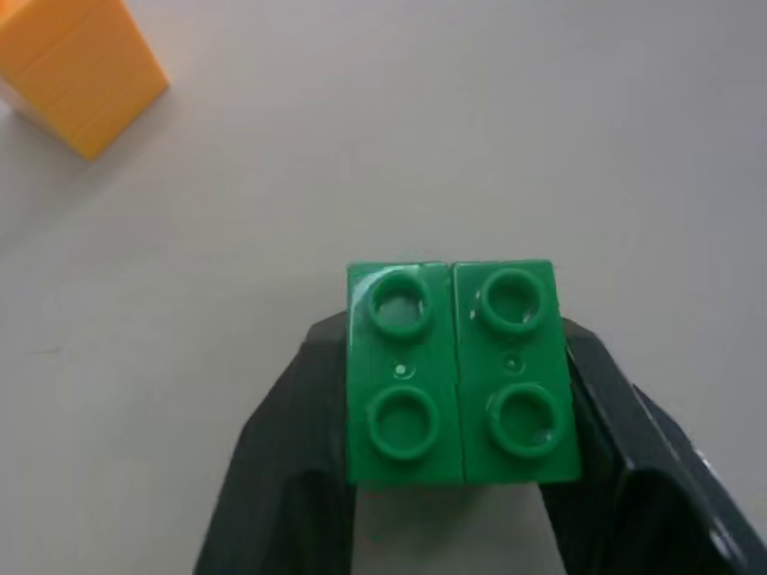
Which of the green cube at column 403, row 430 or the orange-yellow cube at column 80, row 72 could a straight wire from the camera reach only using the longer length? -> the orange-yellow cube
Does the green cube at column 403, row 430 miss out on being the more distant of it and the orange-yellow cube at column 80, row 72 from the lens? -> yes
If the orange-yellow cube at column 80, row 72 were dragged vertically to the bottom of the photo, would the bottom-left quarter contain it? -> yes
If the image were mirrored left-to-right, which side would the orange-yellow cube at column 80, row 72 be on relative to the green cube at column 403, row 430, right or left? -> right
